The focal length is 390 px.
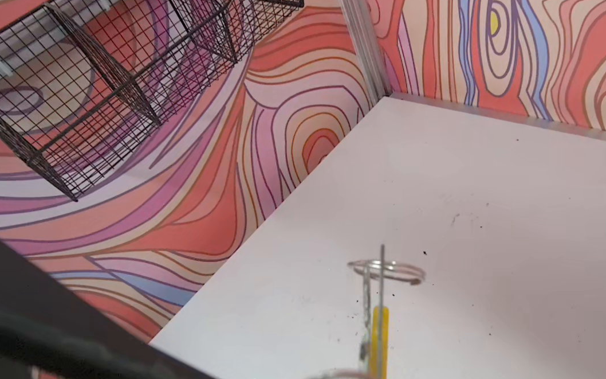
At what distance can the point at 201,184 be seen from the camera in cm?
68.7

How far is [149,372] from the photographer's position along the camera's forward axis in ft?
0.255

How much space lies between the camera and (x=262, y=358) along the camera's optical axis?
515mm

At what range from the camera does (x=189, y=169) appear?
0.671 metres

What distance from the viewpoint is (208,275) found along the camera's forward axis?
732 mm

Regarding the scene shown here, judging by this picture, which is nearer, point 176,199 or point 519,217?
point 519,217

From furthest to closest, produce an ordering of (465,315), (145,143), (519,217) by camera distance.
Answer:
(145,143) → (519,217) → (465,315)

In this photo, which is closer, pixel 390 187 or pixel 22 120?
pixel 22 120

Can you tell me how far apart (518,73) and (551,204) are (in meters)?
0.229

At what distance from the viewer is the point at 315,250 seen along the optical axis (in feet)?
1.990

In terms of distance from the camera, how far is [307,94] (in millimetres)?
768

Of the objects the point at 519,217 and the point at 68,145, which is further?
the point at 68,145

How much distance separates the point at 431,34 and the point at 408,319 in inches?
18.96

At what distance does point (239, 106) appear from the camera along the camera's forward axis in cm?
69.6

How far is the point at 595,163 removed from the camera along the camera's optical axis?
1.578 ft

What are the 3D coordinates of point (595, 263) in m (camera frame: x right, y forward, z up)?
(0.337, 0.391, -0.079)

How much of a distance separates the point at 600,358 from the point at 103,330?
43.5cm

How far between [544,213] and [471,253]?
0.359 feet

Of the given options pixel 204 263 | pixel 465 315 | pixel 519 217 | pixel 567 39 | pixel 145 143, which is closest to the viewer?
pixel 465 315

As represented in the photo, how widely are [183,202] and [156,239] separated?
0.070 metres

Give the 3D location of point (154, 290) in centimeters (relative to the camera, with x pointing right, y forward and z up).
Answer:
(-24.3, 67.8, -16.3)

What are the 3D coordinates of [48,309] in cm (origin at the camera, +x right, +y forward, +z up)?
(-5.0, 8.3, -2.3)

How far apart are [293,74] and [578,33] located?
0.458 metres
